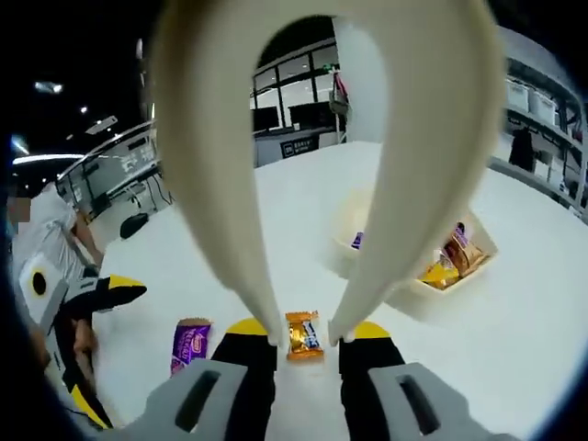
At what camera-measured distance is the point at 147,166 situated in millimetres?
483

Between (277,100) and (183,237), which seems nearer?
(183,237)

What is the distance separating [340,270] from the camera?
0.657 ft

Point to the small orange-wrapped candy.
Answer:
[303,334]

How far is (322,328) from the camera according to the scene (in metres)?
0.146

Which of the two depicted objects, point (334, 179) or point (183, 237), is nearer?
point (183, 237)

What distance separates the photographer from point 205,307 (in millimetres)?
170

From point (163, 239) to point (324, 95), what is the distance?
3.547 metres

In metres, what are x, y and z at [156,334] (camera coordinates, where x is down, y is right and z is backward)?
(0.109, -0.155, -0.135)

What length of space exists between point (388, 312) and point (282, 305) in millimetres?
96

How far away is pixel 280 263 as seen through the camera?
0.723ft

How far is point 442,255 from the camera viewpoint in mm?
141

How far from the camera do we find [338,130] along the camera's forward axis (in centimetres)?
233.3

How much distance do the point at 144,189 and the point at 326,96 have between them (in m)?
3.642

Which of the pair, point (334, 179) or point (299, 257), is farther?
point (334, 179)

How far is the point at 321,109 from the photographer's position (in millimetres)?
2394

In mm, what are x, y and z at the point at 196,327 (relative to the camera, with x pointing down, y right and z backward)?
(86, -96, -135)

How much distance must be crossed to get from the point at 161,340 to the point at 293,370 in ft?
0.449
